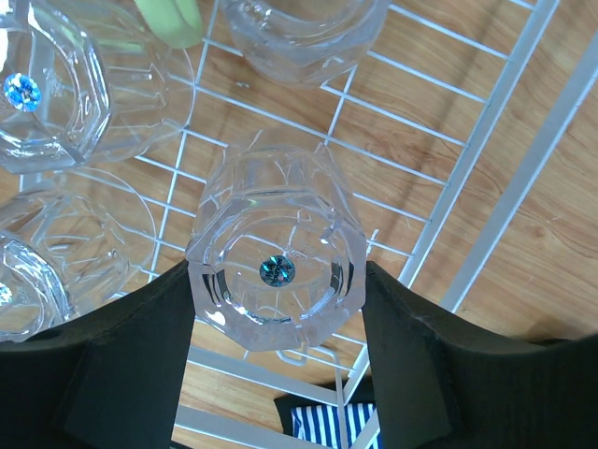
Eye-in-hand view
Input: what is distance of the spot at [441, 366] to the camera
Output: 7 cm
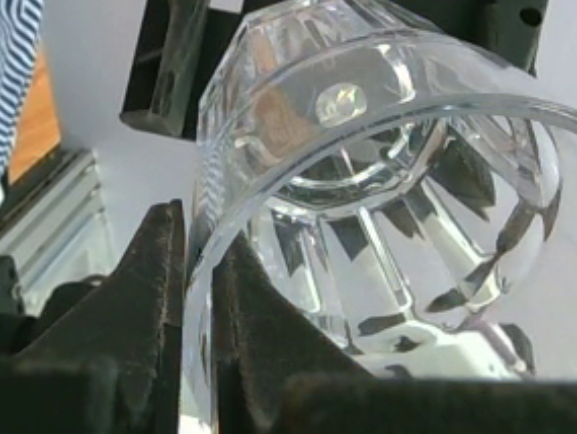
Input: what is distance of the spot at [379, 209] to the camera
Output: 20 cm
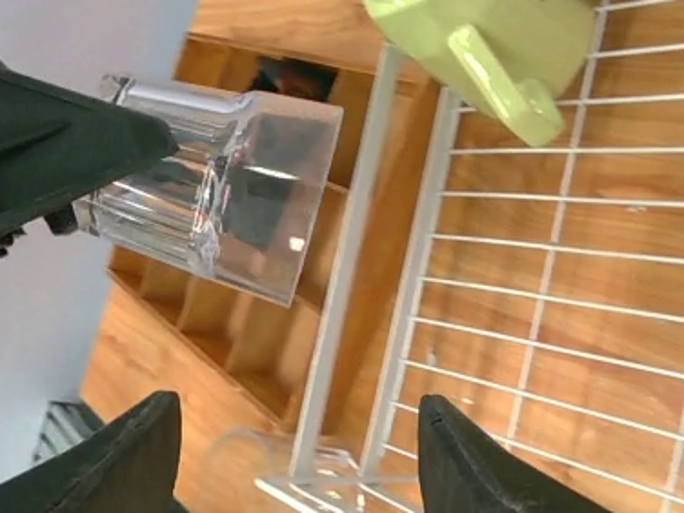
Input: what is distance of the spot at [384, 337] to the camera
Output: 51 cm
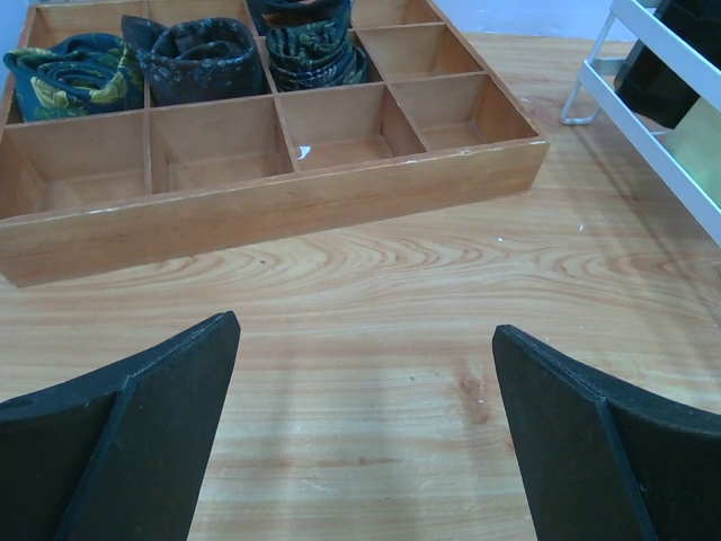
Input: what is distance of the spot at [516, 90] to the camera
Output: 42 cm
